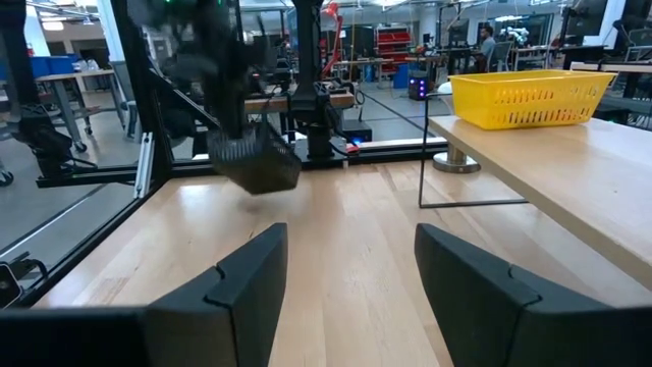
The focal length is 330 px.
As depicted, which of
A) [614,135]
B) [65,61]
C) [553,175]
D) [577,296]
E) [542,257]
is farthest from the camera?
[65,61]

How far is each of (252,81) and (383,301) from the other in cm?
33.5

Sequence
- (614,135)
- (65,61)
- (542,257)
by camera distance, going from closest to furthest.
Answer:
(614,135) → (542,257) → (65,61)

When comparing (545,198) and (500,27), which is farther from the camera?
(500,27)

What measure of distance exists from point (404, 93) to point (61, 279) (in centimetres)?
541.2

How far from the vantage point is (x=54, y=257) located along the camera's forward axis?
1.528 feet

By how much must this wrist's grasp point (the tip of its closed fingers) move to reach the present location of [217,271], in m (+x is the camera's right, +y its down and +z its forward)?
(-0.033, 0.001, -0.039)

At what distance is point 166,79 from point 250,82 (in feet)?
1.054

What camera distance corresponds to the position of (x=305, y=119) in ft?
2.277

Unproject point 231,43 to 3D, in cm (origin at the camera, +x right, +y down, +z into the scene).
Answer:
(-12.0, -17.8, 42.6)

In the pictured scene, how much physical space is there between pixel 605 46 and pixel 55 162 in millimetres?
4227

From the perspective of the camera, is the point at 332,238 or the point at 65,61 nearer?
the point at 332,238

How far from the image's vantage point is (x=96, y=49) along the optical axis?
172.42 inches

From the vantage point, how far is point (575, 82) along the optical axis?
0.359 metres

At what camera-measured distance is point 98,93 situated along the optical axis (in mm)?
4790

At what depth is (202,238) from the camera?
48.9 cm

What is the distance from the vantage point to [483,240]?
1.436 feet

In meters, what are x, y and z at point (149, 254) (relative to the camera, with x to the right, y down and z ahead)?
(-0.243, 0.101, 0.456)

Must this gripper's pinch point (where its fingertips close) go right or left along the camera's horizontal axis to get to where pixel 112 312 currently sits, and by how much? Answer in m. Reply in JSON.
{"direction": "left", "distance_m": 0.033}

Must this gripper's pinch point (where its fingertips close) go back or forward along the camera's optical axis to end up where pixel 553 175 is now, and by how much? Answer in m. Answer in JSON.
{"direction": "forward", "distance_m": 0.136}

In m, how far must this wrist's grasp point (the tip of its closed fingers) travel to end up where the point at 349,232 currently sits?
0.375

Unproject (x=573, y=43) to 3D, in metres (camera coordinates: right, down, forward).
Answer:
(2.541, -1.406, 3.353)

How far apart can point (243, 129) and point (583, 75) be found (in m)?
0.427

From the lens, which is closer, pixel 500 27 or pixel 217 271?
pixel 217 271

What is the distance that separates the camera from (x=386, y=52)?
16.173ft

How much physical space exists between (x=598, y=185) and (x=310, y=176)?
1.723 ft

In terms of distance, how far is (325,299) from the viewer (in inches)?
13.84
